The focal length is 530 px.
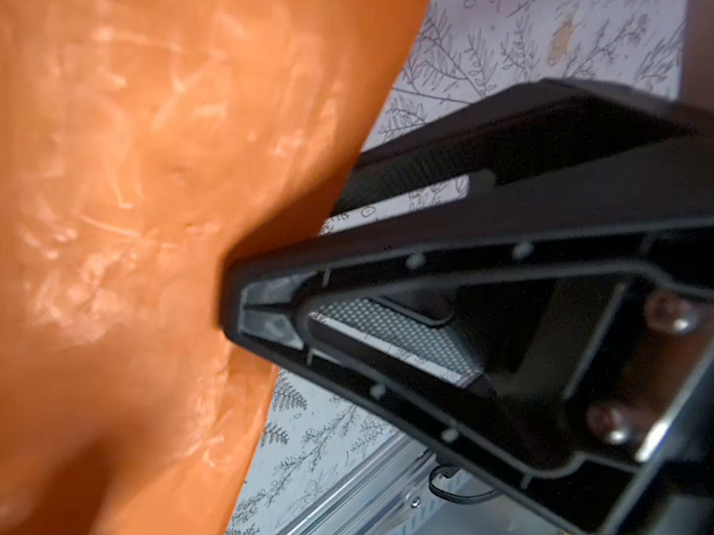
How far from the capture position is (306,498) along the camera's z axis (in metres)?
0.31

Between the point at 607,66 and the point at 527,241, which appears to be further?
the point at 607,66

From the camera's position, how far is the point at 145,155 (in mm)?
61

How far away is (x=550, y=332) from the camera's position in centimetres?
11.1

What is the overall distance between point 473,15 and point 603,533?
0.20m

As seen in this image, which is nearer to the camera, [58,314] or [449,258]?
[58,314]

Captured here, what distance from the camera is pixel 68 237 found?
0.06 meters

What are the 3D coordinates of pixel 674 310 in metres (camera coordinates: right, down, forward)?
(0.045, 0.006, 0.098)

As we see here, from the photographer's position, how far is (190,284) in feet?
0.27

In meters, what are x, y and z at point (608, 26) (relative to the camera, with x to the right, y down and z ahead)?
(0.131, -0.126, 0.354)

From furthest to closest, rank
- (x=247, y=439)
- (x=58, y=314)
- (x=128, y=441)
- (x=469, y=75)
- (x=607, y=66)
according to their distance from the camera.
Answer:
(x=607, y=66) → (x=469, y=75) → (x=247, y=439) → (x=128, y=441) → (x=58, y=314)

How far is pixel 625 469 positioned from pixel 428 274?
0.05 meters

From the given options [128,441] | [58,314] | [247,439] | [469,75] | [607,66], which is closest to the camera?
[58,314]

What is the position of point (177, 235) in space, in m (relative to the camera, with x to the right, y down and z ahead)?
(-0.026, -0.004, 0.074)

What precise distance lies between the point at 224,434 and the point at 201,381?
0.02 metres

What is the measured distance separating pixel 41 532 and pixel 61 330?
0.04m

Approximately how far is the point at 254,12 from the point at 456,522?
0.54 meters

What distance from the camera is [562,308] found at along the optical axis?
0.11 m

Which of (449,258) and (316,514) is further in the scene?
(316,514)

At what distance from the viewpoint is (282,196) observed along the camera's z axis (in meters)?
0.09

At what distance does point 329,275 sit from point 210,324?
22mm

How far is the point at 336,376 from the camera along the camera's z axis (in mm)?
102

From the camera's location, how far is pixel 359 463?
346 millimetres
